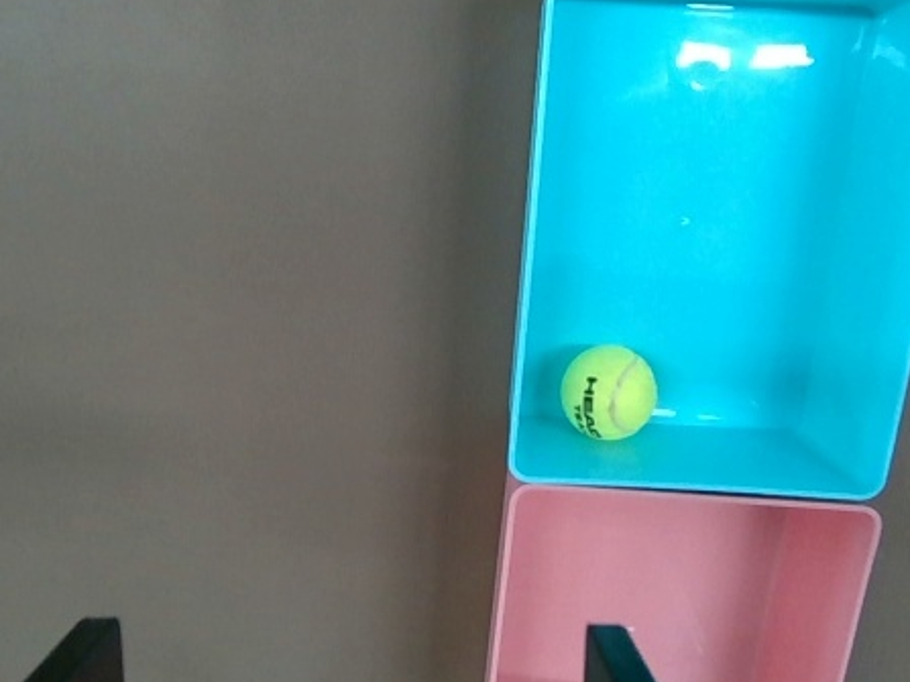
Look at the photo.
A grasp on the ball requires a jaw opening of about 6.6 cm.
The z-distance from the camera to the ball is 54.7 cm.
The blue bin appears at a camera distance of 54.9 cm.
distance from the blue bin at (735, 169) to the ball at (607, 389) is roughly 17.9 cm
